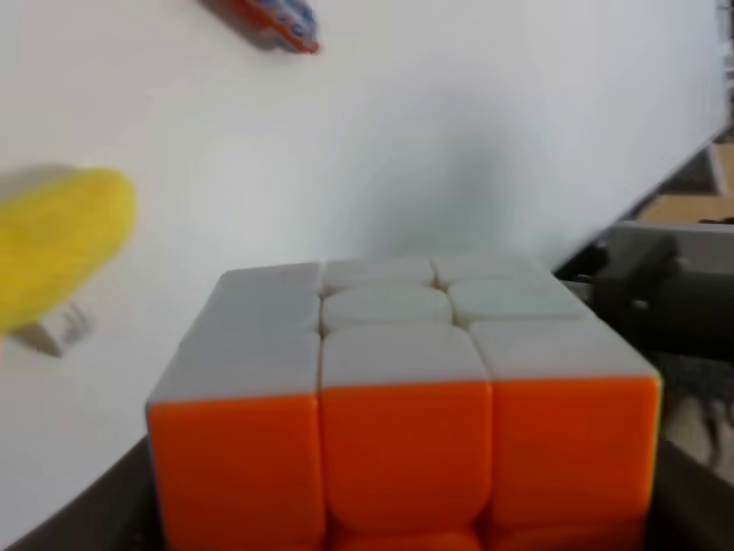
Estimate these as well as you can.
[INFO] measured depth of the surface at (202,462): 7.2 cm
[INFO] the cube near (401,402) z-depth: 7.2 cm
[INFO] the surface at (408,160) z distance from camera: 44.1 cm
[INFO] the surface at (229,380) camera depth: 7.5 cm
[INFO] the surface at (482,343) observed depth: 8.1 cm
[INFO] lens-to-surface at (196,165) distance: 34.5 cm
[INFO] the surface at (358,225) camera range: 41.9 cm
